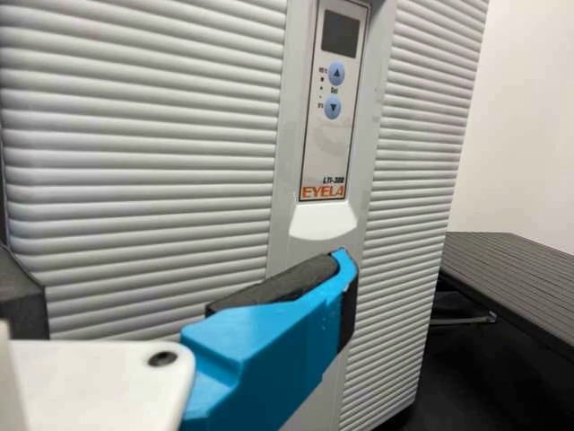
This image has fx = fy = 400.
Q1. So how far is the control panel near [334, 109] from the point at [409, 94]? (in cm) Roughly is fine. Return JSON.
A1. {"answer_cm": 7}

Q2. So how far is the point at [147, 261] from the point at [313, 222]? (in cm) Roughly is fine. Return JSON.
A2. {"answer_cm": 10}

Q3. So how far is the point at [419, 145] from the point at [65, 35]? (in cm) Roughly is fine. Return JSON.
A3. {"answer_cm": 22}

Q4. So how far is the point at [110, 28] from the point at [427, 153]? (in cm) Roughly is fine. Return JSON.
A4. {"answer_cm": 22}

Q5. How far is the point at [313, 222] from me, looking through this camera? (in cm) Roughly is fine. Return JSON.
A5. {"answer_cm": 24}

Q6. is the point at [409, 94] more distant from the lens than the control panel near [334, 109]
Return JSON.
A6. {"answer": true}

